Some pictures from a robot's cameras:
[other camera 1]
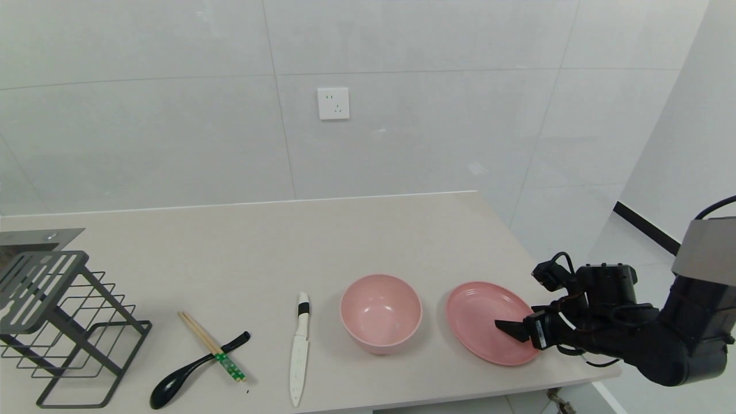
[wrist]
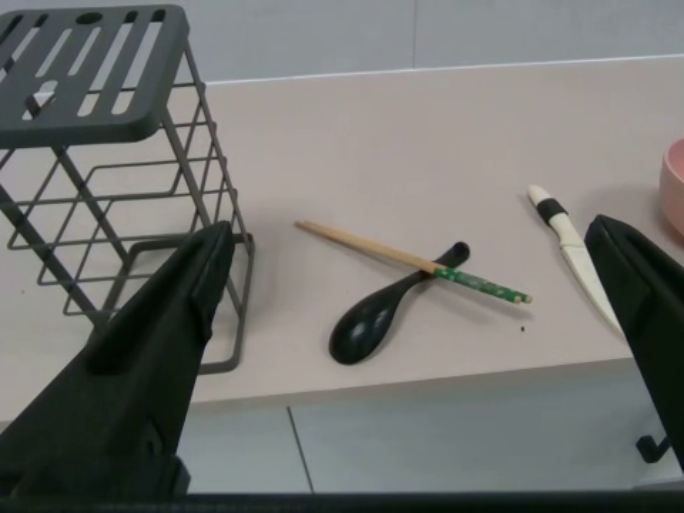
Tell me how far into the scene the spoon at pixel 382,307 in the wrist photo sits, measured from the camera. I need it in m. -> The depth is 0.355 m.
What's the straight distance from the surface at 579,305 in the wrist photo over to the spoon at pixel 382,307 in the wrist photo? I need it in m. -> roughly 0.165 m
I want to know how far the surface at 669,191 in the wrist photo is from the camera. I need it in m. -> I'd estimate 0.396 m.
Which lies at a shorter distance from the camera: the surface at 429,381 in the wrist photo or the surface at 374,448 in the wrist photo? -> The nearer one is the surface at 429,381 in the wrist photo.
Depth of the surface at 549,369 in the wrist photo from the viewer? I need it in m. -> Approximately 0.332 m.
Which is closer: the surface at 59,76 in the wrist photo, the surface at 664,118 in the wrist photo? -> The surface at 59,76 in the wrist photo sits closer.
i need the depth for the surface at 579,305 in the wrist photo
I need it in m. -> Roughly 0.371 m from the viewpoint.
